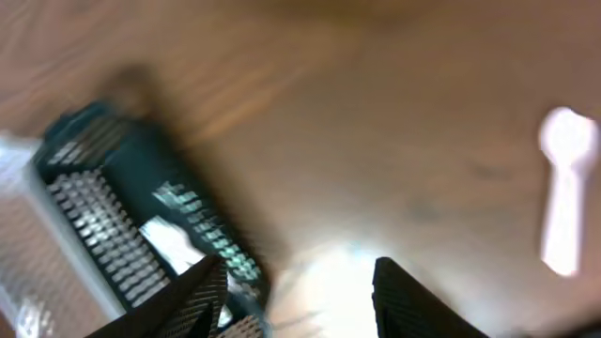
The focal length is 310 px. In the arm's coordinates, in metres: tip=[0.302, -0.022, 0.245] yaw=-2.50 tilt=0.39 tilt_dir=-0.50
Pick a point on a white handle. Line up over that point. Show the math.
White handle: at (562, 230)
Going straight down, the gripper lands at: (336, 182)
Gap right in the image ~ 0.232 m
Gap up in the image ~ -0.042 m
Image right, in the arm's axes = (cos(yaw), sin(yaw)) = (cos(-2.50), sin(-2.50)) = (-0.801, -0.598)
Image up, in the arm's axes = (-sin(yaw), cos(yaw)) = (0.598, -0.801)
Move = gap right * image right + gap up * image up = 0.232 * (-0.801, -0.598) + (-0.042) * (0.598, -0.801) = (-0.211, -0.105) m
Goal = tip + move = (0.302, -0.022) + (-0.211, -0.105) = (0.091, -0.127) m
Distance to move = sqrt((-0.211)**2 + (-0.105)**2) = 0.236 m
Lined up before moving (within 0.02 m)? 0.236 >= 0.02, so no
